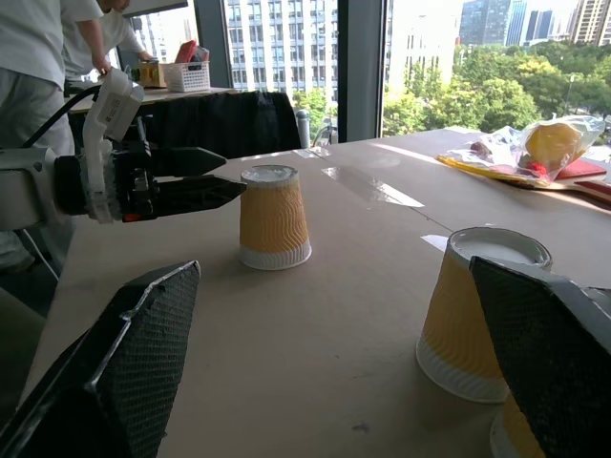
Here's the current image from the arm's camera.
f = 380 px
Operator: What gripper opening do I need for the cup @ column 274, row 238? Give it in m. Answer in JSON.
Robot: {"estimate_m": 0.060}
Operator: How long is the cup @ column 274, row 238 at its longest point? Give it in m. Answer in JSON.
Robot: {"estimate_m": 0.099}
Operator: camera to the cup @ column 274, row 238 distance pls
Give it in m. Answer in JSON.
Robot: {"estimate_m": 0.355}
